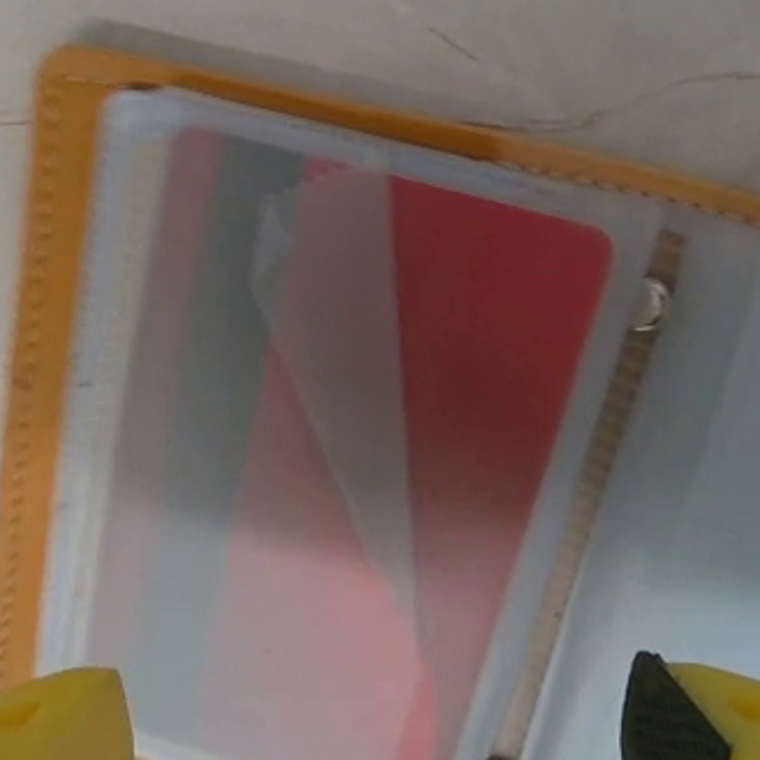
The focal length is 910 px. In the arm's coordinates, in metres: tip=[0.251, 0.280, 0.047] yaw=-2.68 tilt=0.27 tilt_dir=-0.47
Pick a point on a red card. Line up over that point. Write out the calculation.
Red card: pixel (400, 507)
Spot straight below the gripper: (411, 595)
Gap right in the image ≈ -0.002 m
Gap up in the image ≈ 0.012 m
Image right, in the arm's axes = (cos(yaw), sin(yaw)) = (cos(-2.68), sin(-2.68)) = (-0.895, -0.445)
Image up, in the arm's axes = (-sin(yaw), cos(yaw)) = (0.445, -0.895)
Move = gap right × image right + gap up × image up = -0.002 × (-0.895, -0.445) + 0.012 × (0.445, -0.895) = (0.007, -0.010) m
New position = tip + move = (0.251, 0.280) + (0.007, -0.010) = (0.258, 0.270) m
Distance to move = √(0.007² + (-0.010)²) = 0.012 m
Lined up before the move (within 0.02 m)? 0.012 < 0.02, so yes
